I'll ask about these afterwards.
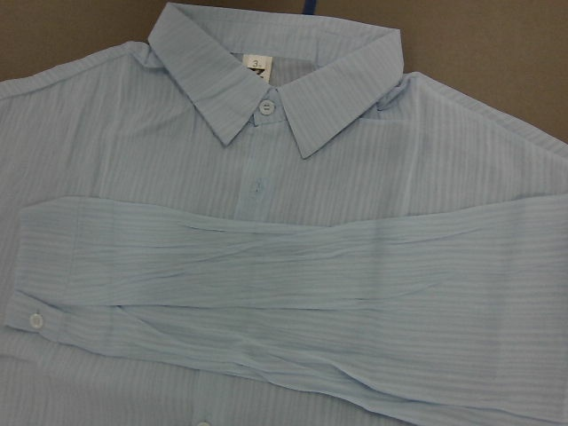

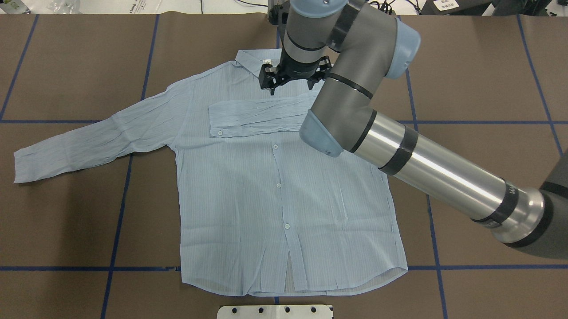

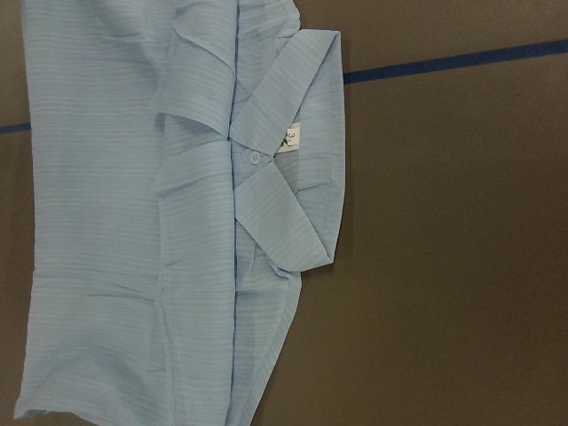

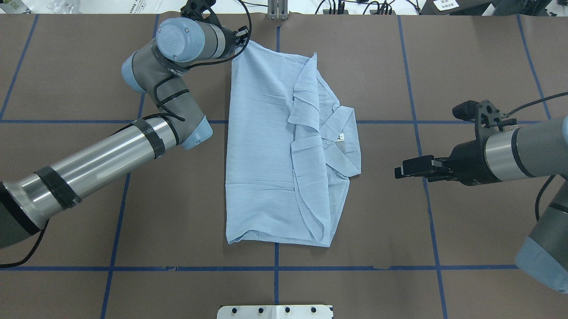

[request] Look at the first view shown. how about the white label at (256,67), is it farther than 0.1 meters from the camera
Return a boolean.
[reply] True
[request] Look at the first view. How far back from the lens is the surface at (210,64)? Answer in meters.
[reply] 0.347
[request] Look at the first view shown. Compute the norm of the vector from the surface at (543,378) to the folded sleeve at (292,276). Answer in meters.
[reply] 0.189
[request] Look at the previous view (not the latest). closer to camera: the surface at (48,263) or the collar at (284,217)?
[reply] collar at (284,217)
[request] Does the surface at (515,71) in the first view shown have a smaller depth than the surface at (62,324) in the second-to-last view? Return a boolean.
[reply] True
